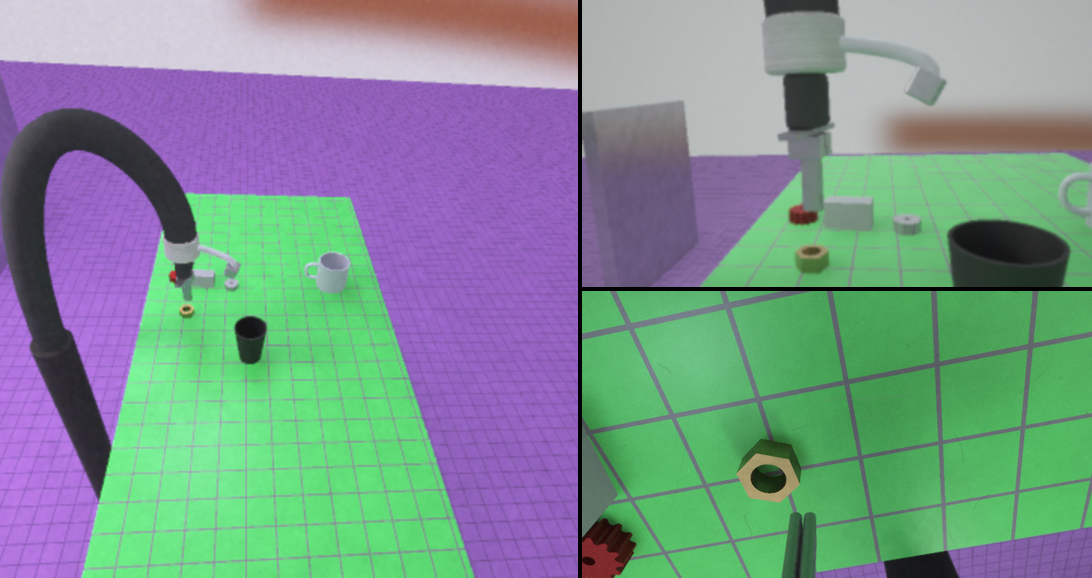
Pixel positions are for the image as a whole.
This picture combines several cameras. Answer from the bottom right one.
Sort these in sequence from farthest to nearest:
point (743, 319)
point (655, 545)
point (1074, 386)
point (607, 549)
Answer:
point (655, 545)
point (607, 549)
point (1074, 386)
point (743, 319)

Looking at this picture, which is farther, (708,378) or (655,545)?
(655,545)

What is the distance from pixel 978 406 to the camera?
0.20 meters

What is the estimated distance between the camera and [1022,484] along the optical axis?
225mm

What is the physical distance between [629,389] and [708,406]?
0.138 ft

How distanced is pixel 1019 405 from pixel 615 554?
270 millimetres

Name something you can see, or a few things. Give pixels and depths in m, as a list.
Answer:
- gear (606, 550): 0.214 m
- nut (766, 483): 0.206 m

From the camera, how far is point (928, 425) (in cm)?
20.1

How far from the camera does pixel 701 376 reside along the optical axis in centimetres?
18.0

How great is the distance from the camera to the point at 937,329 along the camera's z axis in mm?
174

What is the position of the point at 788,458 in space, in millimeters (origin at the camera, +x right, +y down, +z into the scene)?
(-28, 14, 188)

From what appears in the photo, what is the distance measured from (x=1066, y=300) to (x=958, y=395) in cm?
7.0

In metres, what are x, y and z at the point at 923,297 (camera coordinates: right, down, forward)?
(0.044, -0.068, 0.166)

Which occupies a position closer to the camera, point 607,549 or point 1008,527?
point 607,549

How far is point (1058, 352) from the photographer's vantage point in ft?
0.60

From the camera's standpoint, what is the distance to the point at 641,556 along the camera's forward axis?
242mm

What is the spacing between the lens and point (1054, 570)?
1.50 metres

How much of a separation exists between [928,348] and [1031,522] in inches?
6.20
